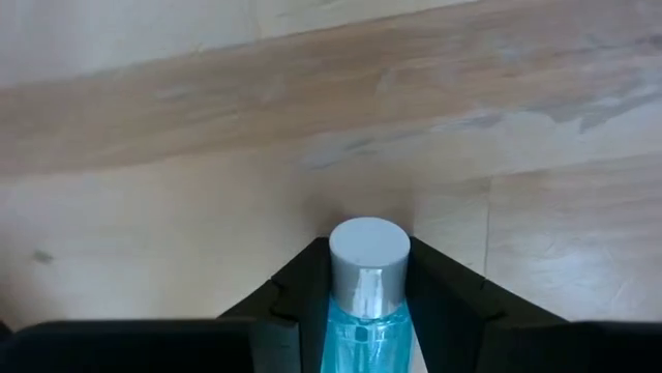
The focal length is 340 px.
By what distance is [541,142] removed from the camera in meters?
0.086

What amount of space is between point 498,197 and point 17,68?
124 mm

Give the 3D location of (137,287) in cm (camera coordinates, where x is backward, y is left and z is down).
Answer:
(-11.0, 6.5, 3.2)

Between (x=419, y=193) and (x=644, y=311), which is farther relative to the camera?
(x=644, y=311)

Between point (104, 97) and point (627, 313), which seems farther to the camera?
point (627, 313)

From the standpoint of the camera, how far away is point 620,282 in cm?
10.9

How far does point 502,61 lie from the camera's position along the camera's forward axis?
0.076 metres

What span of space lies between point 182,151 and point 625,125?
11.3 centimetres

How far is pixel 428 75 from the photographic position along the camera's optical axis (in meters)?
0.078

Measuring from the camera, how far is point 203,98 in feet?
0.263

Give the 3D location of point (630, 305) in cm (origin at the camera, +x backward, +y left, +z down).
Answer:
(-11.3, -10.1, 3.9)

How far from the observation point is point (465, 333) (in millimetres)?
64

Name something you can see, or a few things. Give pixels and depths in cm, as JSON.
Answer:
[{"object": "small blue tube", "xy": [364, 300], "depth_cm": 9.4}]

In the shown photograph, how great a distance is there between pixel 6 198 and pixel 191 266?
5.3 cm

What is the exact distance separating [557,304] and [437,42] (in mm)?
98

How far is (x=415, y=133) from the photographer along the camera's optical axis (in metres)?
0.084

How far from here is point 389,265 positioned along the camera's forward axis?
0.298 feet
